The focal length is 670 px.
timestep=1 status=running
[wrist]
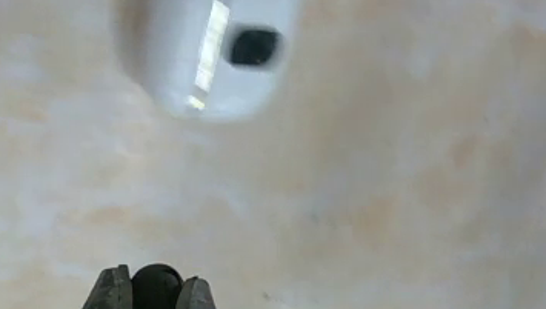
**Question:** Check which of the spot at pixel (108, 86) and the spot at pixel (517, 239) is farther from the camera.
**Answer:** The spot at pixel (517, 239)

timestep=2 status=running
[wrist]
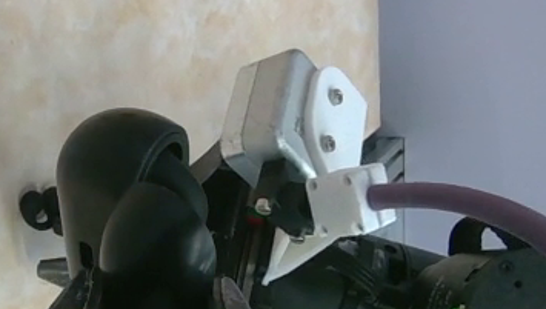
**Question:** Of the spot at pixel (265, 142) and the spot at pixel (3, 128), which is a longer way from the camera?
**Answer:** The spot at pixel (3, 128)

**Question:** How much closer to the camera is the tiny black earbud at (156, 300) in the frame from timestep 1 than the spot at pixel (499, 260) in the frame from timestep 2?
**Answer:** 8.6 cm

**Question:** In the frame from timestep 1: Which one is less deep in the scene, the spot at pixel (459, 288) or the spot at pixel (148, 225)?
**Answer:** The spot at pixel (148, 225)

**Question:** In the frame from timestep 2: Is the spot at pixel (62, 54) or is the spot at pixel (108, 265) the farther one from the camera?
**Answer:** The spot at pixel (62, 54)

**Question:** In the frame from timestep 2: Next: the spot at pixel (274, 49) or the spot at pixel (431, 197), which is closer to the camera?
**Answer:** The spot at pixel (431, 197)

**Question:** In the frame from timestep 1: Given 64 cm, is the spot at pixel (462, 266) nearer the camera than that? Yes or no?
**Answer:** Yes

